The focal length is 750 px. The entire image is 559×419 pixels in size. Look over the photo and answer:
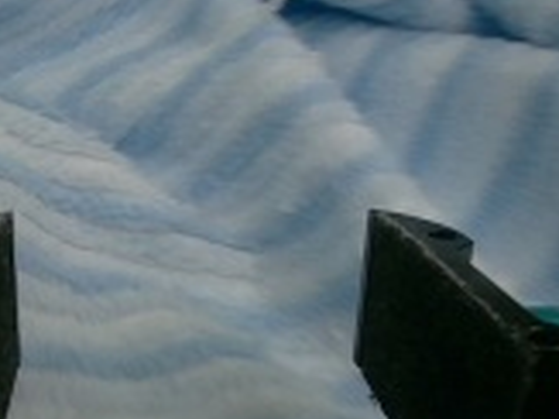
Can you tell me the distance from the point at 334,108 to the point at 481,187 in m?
0.037

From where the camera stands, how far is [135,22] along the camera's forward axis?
7.88 inches

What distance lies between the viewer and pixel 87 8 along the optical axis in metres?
0.199

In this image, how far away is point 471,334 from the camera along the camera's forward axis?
82 mm

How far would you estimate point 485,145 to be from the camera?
0.185 metres

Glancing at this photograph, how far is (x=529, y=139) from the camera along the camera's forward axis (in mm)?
184

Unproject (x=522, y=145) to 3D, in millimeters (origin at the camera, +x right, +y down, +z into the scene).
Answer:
(53, -14, 183)

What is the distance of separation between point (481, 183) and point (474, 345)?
10.3cm

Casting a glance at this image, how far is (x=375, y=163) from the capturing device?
0.165 meters

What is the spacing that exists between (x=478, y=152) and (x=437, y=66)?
2.6 centimetres

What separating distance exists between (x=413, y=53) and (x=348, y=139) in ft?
0.141

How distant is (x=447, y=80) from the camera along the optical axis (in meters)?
0.194

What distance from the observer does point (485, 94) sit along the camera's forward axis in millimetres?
191

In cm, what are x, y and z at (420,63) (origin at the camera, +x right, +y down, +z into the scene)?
(3.3, -3.6, 19.7)

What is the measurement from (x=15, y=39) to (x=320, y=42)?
0.080 m

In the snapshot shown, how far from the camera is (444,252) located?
0.093 m

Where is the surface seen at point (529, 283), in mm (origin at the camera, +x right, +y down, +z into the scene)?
(49, 15, 165)
